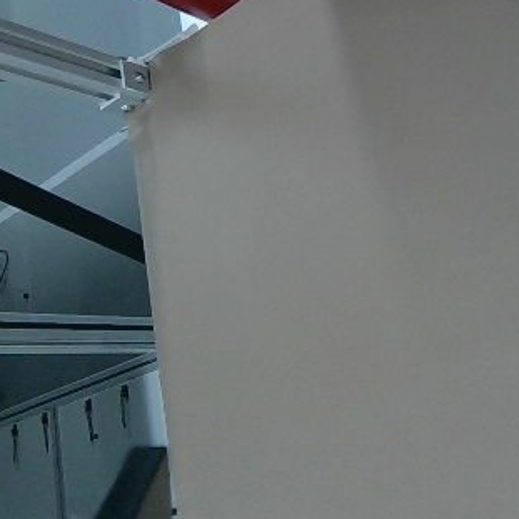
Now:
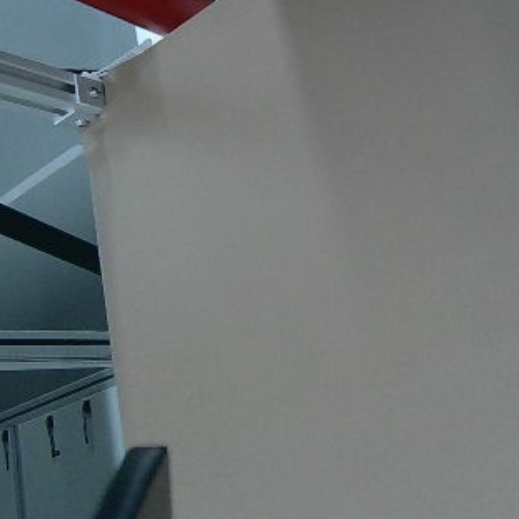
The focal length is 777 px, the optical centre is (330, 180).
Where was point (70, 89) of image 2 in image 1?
[116, 74]
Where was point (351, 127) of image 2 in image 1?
[399, 115]
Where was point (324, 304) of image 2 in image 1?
[369, 294]
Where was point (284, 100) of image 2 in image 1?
[330, 87]
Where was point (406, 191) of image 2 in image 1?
[455, 180]
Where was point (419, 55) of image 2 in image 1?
[471, 41]
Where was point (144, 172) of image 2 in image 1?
[187, 159]
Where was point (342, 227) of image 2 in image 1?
[389, 217]
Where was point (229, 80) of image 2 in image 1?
[274, 67]
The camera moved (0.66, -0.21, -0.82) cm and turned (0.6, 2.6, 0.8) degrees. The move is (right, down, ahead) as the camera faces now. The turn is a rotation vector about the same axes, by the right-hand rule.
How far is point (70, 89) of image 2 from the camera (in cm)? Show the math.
Same point in image 1: (116, 74)
Lens distortion: small
Corrected for the turn = (116, 74) rotated by (-0.6, -2.6, -0.8) degrees = (76, 84)
Shift in x = 76 - 70 = 6 px, too small to triangulate
Depth ≈ 64.7 cm
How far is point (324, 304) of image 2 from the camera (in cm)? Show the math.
Same point in image 1: (369, 294)
Lens distortion: small
Corrected for the turn = (369, 294) rotated by (-0.6, -2.6, -0.8) degrees = (335, 302)
Shift in x = 335 - 324 = 11 px
Pixels from centre = 335 - 330 = 5 px
Depth = (focal length · move right - pixels from centre · move ahead) / shift = (777 · 0.66 - 5 · (-0.82)) / 11 = (512.82 - (-4.1)) / 11 = 516.92 / 11 = 47.0 cm
